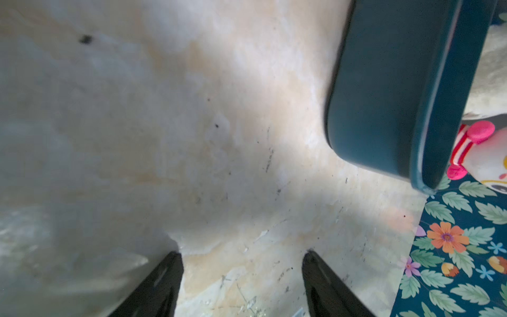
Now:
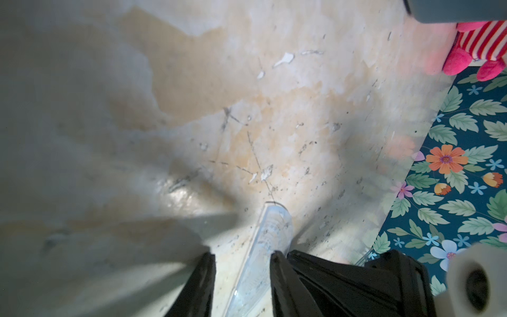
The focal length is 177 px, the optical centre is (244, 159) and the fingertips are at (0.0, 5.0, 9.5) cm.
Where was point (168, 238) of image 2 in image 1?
out of view
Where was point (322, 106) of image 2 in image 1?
[294, 244]
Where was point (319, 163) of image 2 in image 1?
[297, 280]
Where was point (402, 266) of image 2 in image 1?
out of view
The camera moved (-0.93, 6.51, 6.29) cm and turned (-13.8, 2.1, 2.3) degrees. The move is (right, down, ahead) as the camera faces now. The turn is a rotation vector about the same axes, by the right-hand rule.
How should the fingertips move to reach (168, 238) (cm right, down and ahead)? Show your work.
Match in image 1: out of view, so can't triangulate
Estimated depth ≈ 7.7 cm
Right of the camera ≈ -3.3 cm
Down from the camera ≈ 3.2 cm
From the fingertips = (right, down, depth) − fingertips = (-3.3, 3.2, 7.7) − (0.0, 5.0, 9.5) = (-3.3, -1.8, -1.8) cm
Between the fingers? no
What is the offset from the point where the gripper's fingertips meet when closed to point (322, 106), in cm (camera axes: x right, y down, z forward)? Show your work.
Match in image 1: (294, 244)
Lens distortion: small, but non-square pixels can throw off triangulation
Estimated depth ≈ 11.9 cm
Right of the camera ≈ 5.2 cm
Down from the camera ≈ -3.4 cm
From the fingertips = (right, down, depth) − fingertips = (5.2, -3.4, 11.9) − (0.0, 5.0, 9.5) = (5.2, -8.4, 2.4) cm
Between the fingers? no
